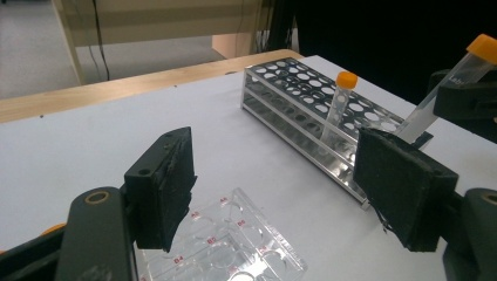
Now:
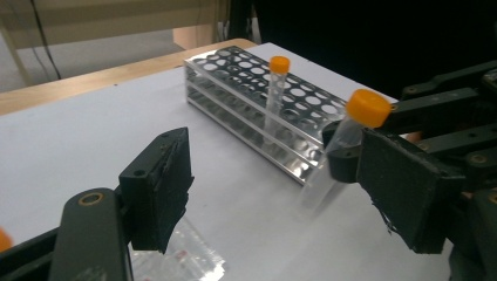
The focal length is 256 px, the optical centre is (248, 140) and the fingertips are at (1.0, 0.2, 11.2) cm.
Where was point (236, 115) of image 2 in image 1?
[292, 124]
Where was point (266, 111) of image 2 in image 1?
[326, 123]
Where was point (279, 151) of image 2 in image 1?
[333, 162]
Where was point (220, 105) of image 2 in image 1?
[277, 114]
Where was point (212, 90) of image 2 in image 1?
[269, 98]
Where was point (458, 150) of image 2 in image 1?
out of view
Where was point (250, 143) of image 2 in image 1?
[303, 152]
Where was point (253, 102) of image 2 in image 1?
[314, 113]
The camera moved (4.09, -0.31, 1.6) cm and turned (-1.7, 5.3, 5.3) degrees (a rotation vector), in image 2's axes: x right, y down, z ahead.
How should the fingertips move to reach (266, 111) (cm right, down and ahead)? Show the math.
In image 1: (326, 123)
Lens distortion: small
Corrected for the turn = (326, 123) rotated by (1.7, -5.3, -5.3) degrees = (299, 110)
Parallax in x = 299 − 266 = 33 px
Pixels from centre = 299 − 248 = 51 px
Depth = (focal length × move right − pixels from centre × move ahead) ÷ parallax = (256 × 4.09 − 51 × 1.6) ÷ 33 = (1047.04 − 81.6) ÷ 33 = 965.44 ÷ 33 = 29.3 cm
Right of the camera = (x − centre x) × depth ÷ focal length = (266 − 248) × 29.3 ÷ 256 = 2.1 cm
Down from the camera = (y − centre y) × depth ÷ focal length = (111 − 140) × 29.3 ÷ 256 = -3.3 cm
From the fingertips = (right, down, depth) − fingertips = (2.1, -3.3, 29.3) − (1.0, 0.2, 11.2) = (1.1, -3.5, 18.1) cm
Between the fingers? no
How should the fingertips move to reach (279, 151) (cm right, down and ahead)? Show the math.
In image 1: (333, 162)
Lens distortion: small
Corrected for the turn = (333, 162) rotated by (1.7, -5.3, -5.3) degrees = (309, 147)
Parallax in x = 309 − 279 = 30 px
Pixels from centre = 309 − 248 = 61 px
Depth = (focal length × move right − pixels from centre × move ahead) ÷ parallax = (256 × 4.09 − 61 × 1.6) ÷ 30 = (1047.04 − 97.6) ÷ 30 = 949.44 ÷ 30 = 31.6 cm
Right of the camera = (x − centre x) × depth ÷ focal length = (279 − 248) × 31.6 ÷ 256 = 3.8 cm
Down from the camera = (y − centre y) × depth ÷ focal length = (151 − 140) × 31.6 ÷ 256 = 1.4 cm
From the fingertips = (right, down, depth) − fingertips = (3.8, 1.4, 31.6) − (1.0, 0.2, 11.2) = (2.8, 1.2, 20.4) cm
Between the fingers? no
